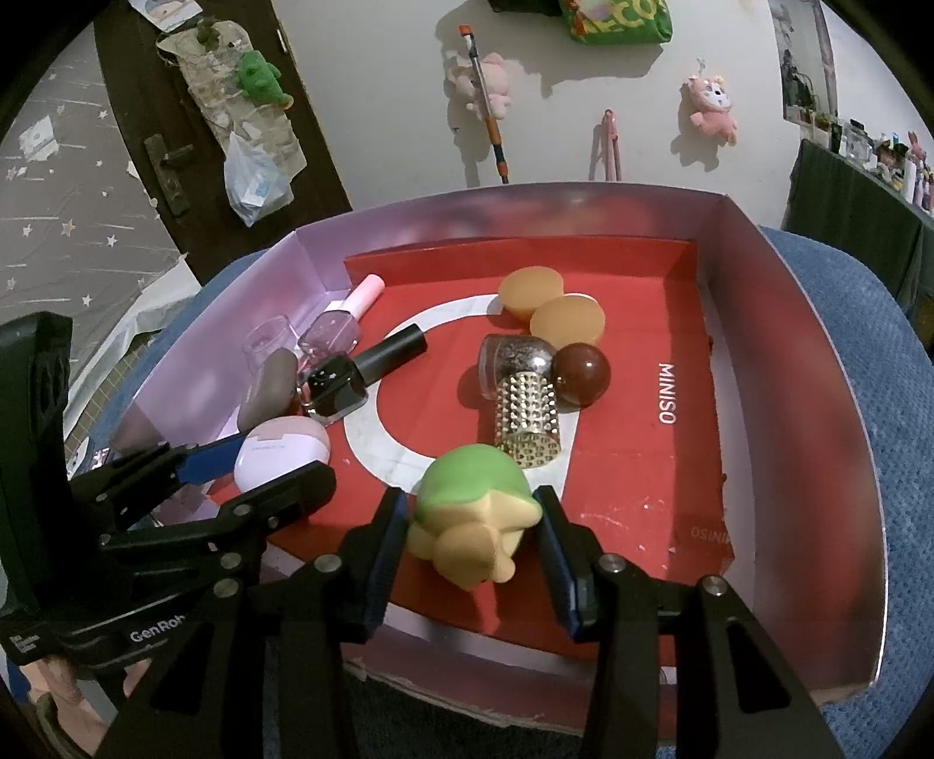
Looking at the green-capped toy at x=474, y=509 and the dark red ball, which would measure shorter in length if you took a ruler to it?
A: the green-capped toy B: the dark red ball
B

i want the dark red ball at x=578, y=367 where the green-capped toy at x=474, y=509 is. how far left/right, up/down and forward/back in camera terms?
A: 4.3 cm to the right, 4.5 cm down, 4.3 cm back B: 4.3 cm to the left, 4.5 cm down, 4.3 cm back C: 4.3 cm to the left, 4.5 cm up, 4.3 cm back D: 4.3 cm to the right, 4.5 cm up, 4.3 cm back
B

